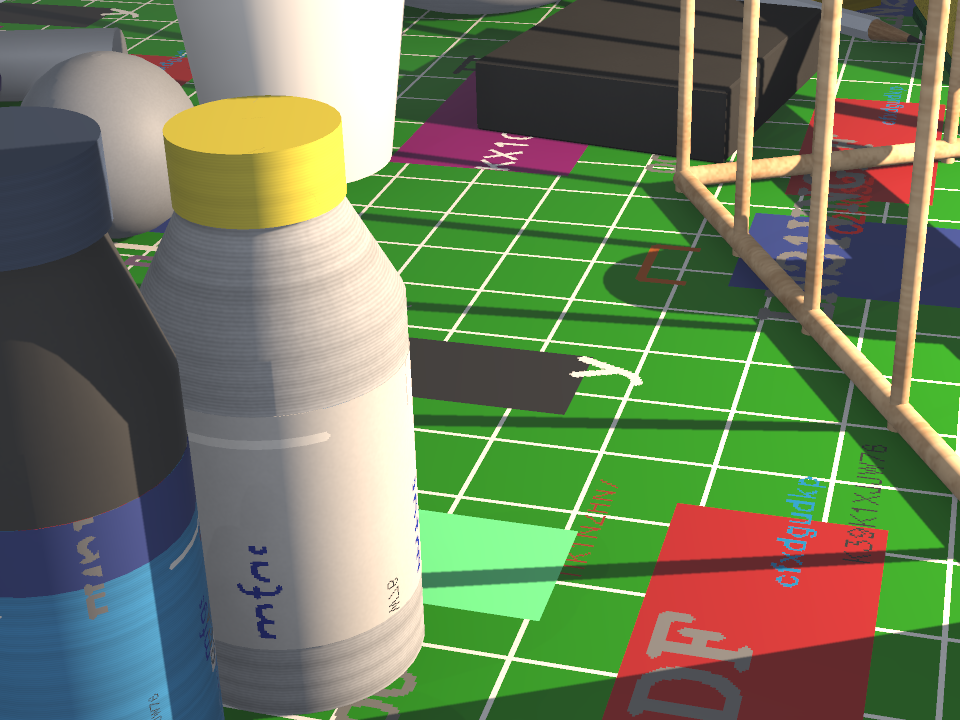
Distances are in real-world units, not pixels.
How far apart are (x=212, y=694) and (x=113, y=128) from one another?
24.9 centimetres

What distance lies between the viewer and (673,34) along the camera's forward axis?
596mm

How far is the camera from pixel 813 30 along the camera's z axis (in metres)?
0.617

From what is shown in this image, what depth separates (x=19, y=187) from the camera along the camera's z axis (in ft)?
0.697

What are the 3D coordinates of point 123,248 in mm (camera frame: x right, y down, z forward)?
(-109, -34, 500)

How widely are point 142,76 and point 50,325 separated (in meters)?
0.276

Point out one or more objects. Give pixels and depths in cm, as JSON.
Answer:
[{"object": "bottle", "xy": [291, 406], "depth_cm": 27.3}]

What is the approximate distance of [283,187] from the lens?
266 millimetres

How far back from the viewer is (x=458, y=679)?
1.017ft

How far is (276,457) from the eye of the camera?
277 millimetres

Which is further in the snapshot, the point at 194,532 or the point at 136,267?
the point at 136,267

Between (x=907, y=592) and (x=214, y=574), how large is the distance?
0.459 ft

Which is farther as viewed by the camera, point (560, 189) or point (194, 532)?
point (560, 189)

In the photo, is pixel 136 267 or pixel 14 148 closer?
pixel 14 148

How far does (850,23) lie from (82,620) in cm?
51.3

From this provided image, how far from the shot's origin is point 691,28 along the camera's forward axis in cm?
50.3

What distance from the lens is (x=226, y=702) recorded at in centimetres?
30.5

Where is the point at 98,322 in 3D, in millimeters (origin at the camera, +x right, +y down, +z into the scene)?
(-53, -5, 226)
